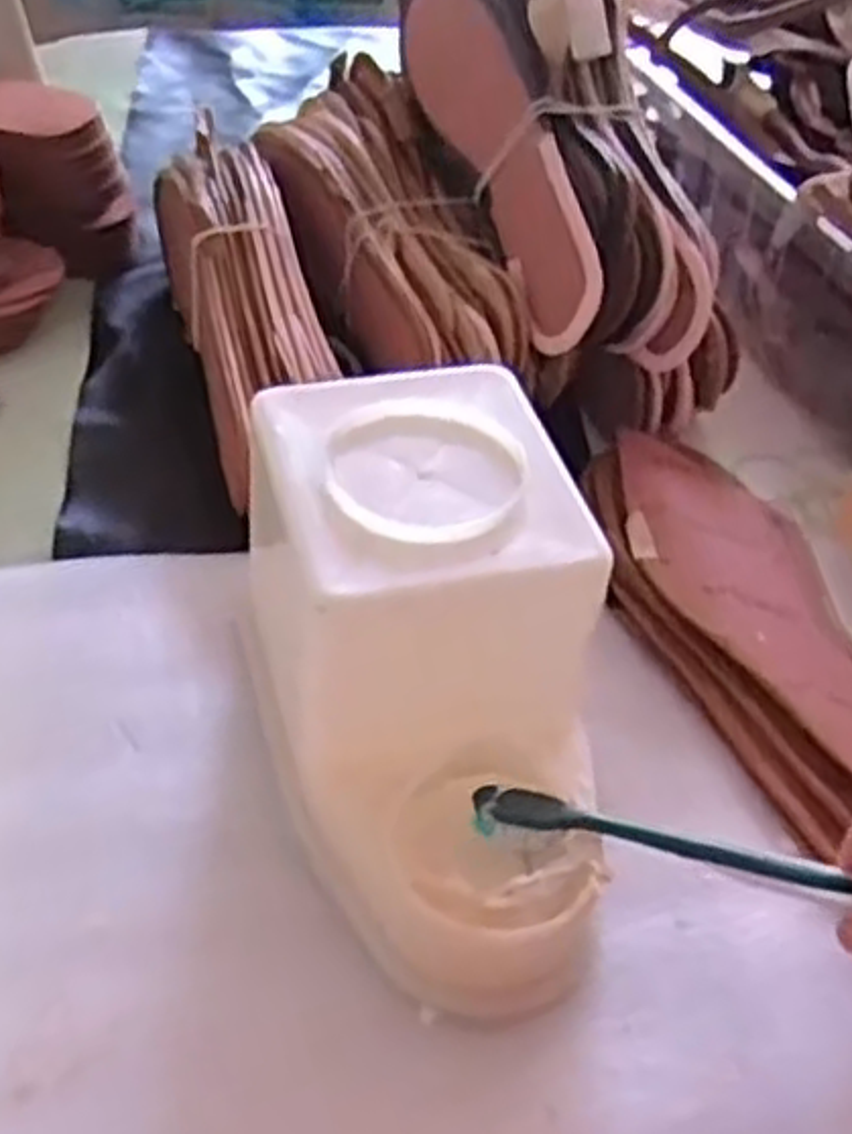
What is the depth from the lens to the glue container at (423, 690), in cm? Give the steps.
Edges: (453, 366), (444, 1015)
Real span across the line of sight ≈ 22.2 cm
Apparent span = √((453 - 444)² + (1015 - 366)²) = 649 px
Focal length ≈ 1240 px
Distance = focal length · real span / apparent span = 1240 · 22.2 / 649 = 42.4 cm
